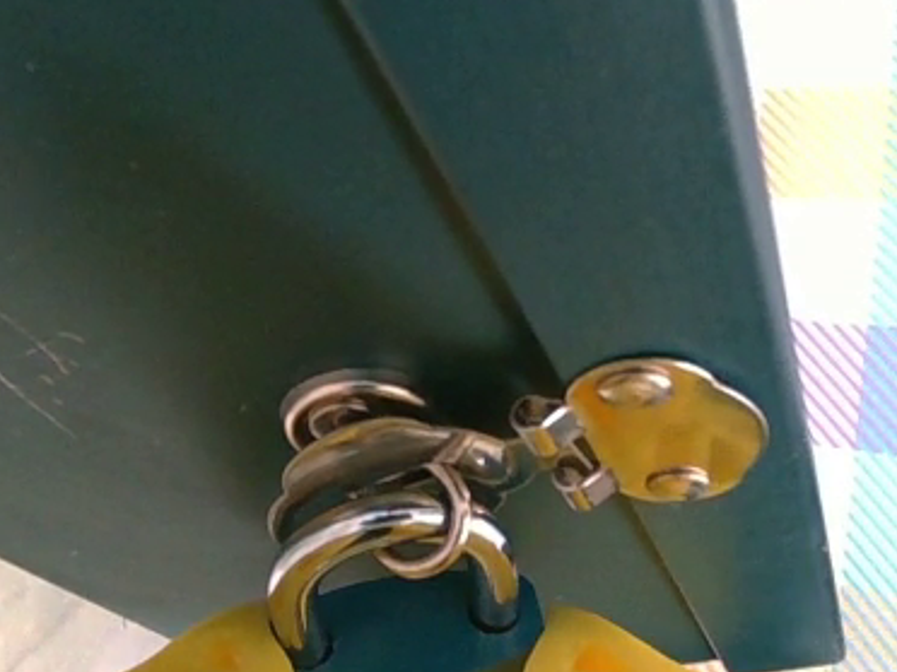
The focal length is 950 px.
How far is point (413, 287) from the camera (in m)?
0.068
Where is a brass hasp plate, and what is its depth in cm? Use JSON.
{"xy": [666, 427], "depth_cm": 7.6}
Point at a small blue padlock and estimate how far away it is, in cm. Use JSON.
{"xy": [411, 656], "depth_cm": 8.0}
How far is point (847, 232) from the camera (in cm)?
67.4
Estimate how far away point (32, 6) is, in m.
0.050
